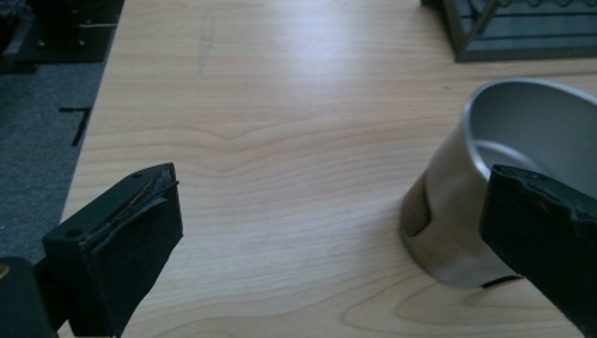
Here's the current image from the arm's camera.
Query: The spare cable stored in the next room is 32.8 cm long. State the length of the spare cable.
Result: The spare cable is 32.8 cm long.
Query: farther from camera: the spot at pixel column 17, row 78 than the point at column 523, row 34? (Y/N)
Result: Y
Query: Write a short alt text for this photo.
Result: A silver metal cup on a light wooden table, seen between the dark jaws of a gripper.
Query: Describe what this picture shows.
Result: A plain metal cup stands on the right of a pale wood-grain tabletop, with black gripper fingers at both sides, part of a dark rack-like object at the top right and a dark grey floor at the left.
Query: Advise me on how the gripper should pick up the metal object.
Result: Close the jaws on its rim or around its sides with gentle, even force so the smooth metal doesn't slip or dent.
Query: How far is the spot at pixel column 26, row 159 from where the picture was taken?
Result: about 0.901 meters
